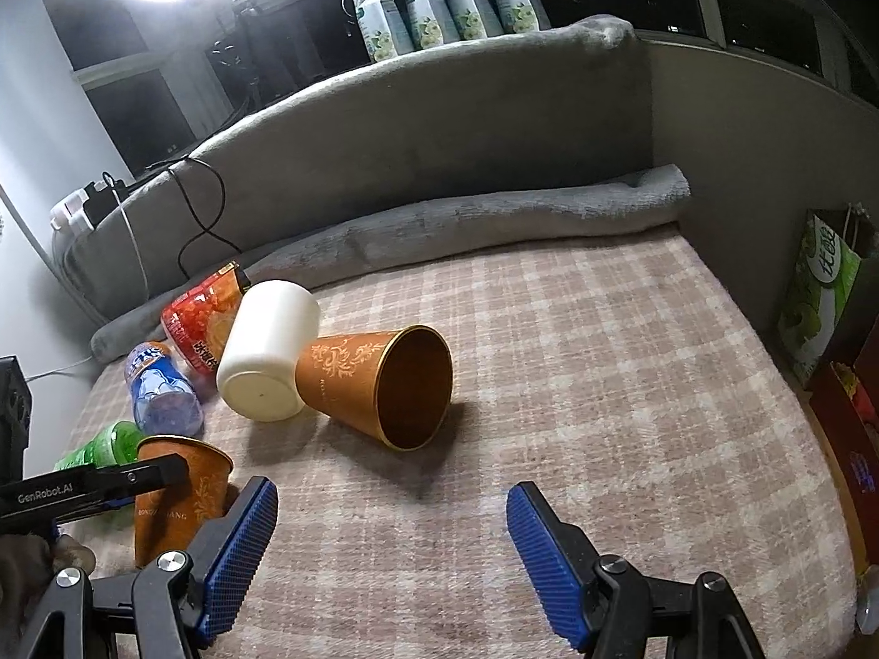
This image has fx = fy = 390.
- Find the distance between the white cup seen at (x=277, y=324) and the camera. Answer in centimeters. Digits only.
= 26.9
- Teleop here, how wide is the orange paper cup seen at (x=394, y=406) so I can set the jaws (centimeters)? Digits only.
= 6.2
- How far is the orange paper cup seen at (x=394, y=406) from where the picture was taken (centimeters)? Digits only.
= 25.3
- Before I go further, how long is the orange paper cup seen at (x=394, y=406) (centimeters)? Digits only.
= 9.5
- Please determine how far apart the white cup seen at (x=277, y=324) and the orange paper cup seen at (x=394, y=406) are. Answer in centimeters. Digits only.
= 10.4
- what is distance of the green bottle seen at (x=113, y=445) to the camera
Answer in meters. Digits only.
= 0.260
